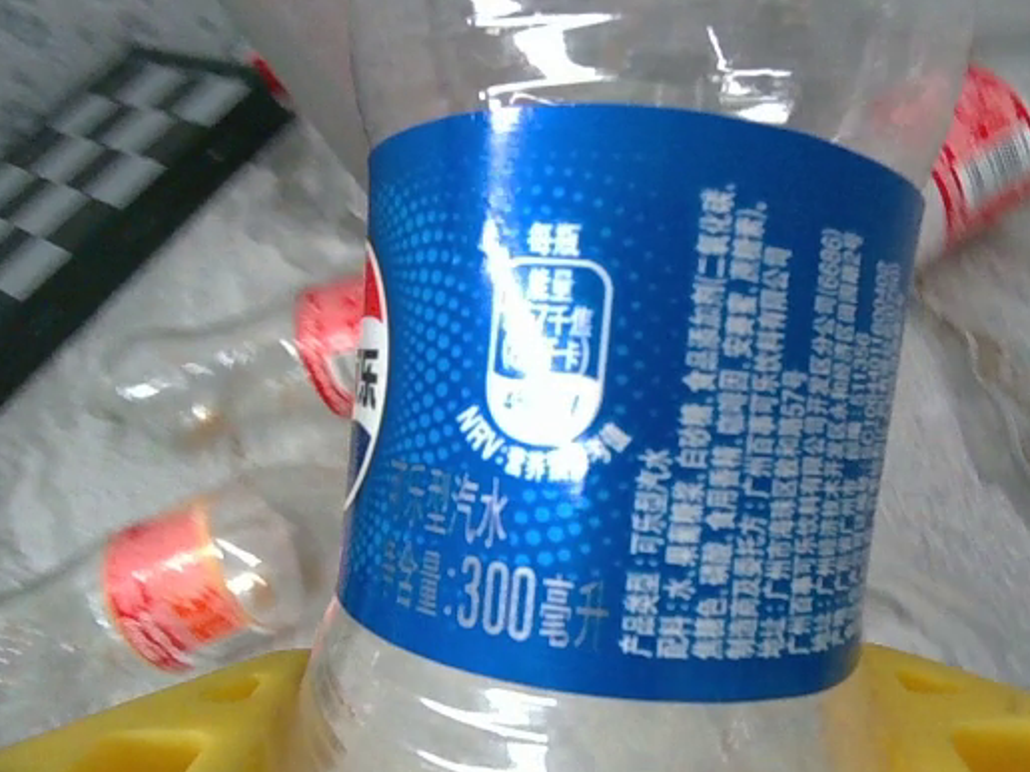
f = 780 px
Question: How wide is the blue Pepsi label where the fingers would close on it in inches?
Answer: 1.8 inches

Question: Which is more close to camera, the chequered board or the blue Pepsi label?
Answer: The blue Pepsi label

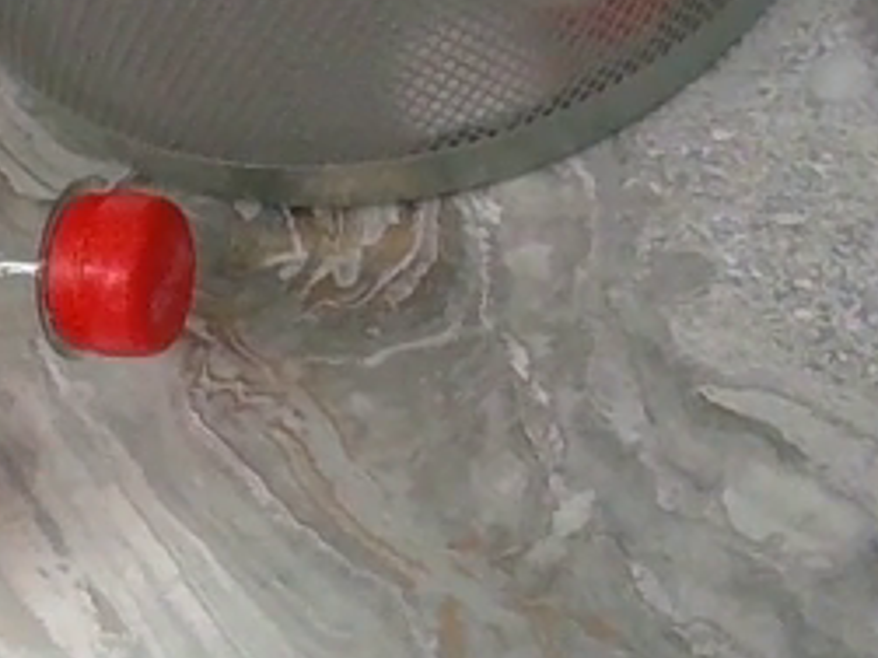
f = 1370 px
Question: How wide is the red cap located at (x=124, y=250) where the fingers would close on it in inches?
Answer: 1.1 inches

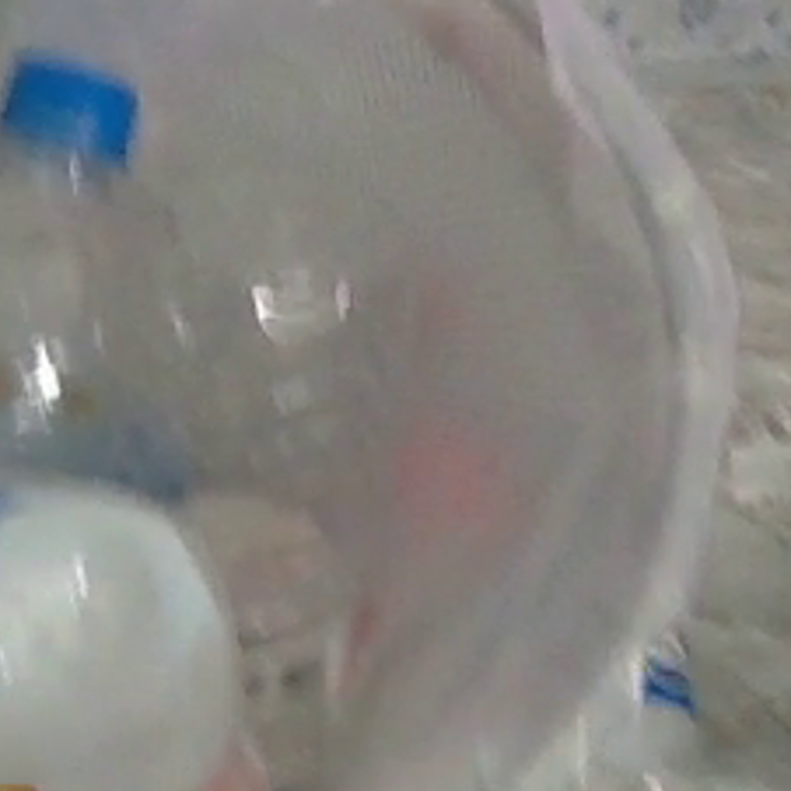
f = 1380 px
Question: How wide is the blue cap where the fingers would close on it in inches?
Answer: 1.1 inches

